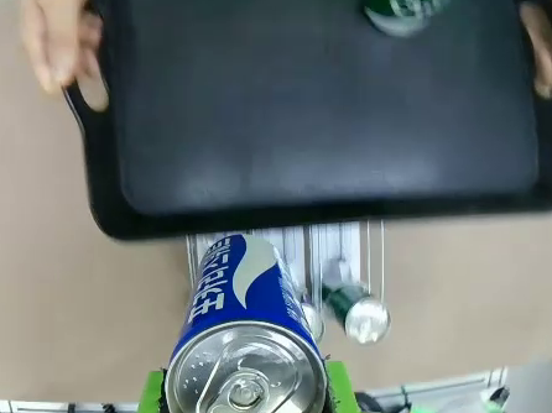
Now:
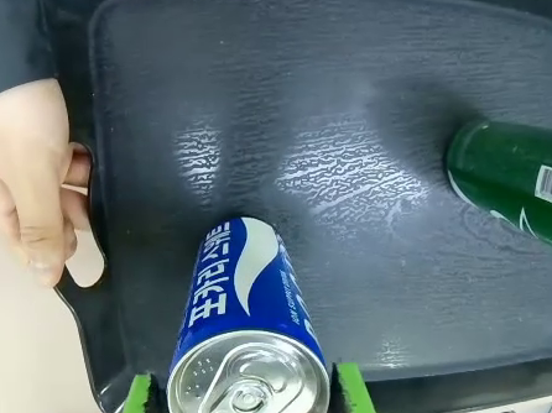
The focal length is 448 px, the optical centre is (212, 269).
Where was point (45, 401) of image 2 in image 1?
[31, 368]
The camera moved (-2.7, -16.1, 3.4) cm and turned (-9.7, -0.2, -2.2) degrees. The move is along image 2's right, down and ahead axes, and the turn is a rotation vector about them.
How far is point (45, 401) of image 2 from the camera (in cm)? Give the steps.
Match in image 1: (31, 368)
Lens distortion: too large to triangulate
Depth ~ 60.1 cm
